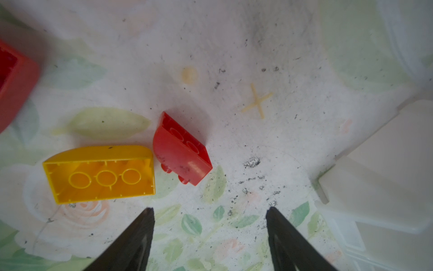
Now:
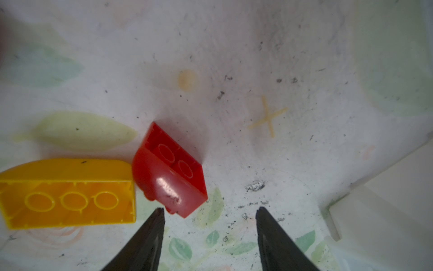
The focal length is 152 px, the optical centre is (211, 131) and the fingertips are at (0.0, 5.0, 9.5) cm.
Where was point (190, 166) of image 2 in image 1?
[196, 146]
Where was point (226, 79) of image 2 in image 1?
[220, 72]
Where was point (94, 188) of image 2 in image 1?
[121, 167]
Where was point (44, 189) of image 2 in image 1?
[83, 169]
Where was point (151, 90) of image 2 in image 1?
[160, 85]
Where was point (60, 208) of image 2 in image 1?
[95, 185]
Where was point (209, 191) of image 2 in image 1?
[213, 169]
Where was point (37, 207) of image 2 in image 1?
[78, 185]
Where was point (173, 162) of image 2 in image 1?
[183, 141]
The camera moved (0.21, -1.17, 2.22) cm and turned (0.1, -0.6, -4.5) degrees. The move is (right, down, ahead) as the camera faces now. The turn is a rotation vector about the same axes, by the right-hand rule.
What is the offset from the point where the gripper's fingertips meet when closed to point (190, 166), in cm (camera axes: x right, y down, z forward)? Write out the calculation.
In image 1: (196, 146)
Lens distortion: small
Without the rotation = (196, 146) rotated by (-0.1, 0.6, 4.5) degrees = (196, 145)
Disparity in y = 145 - 166 = -21 px
Pixels from centre = 145 - 131 = 14 px
Depth = (focal length * move down - pixels from centre * move ahead) / disparity = (152 * (-1.17) - 14 * 2.22) / (-21) = (-177.84 - 31.08) / (-21) = -208.92 / (-21) = 9.9 cm
Right of the camera = (x - centre x) * depth / focal length = (190 - 211) * 9.9 / 152 = -1.4 cm
Down from the camera = (y - centre y) * depth / focal length = (166 - 131) * 9.9 / 152 = 2.3 cm
From the fingertips = (right, down, depth) - fingertips = (-1.4, 2.3, 9.9) - (0.0, 5.0, 9.5) = (-1.4, -2.7, 0.4) cm
Between the fingers? no
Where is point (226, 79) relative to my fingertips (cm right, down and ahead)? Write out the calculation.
In image 1: (220, 72)
Lens distortion: small
Without the rotation = (220, 72) rotated by (-0.1, 0.6, 4.5) degrees = (226, 73)
Disparity in y = 73 - 79 = -6 px, too small to triangulate
Estimated depth ~ 9.6 cm
Right of the camera ~ 0.9 cm
Down from the camera ~ -3.1 cm
From the fingertips = (right, down, depth) - fingertips = (0.9, -3.1, 9.6) - (0.0, 5.0, 9.5) = (0.9, -8.1, 0.1) cm
Between the fingers? no
